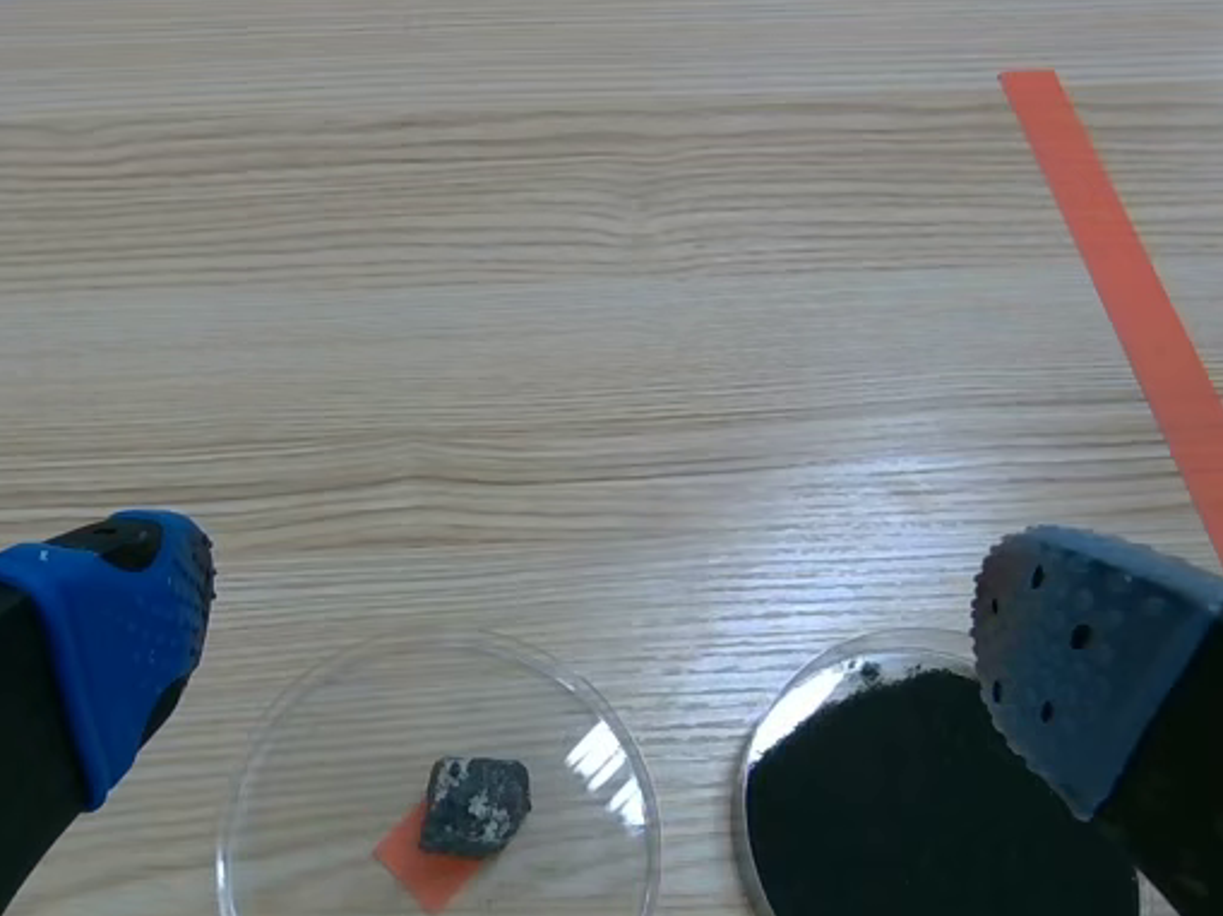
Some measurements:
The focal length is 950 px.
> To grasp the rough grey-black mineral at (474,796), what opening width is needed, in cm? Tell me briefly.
For the rough grey-black mineral at (474,796), the width is 2.0 centimetres.
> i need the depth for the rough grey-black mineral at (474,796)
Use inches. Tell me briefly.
The depth of the rough grey-black mineral at (474,796) is 7.3 inches.
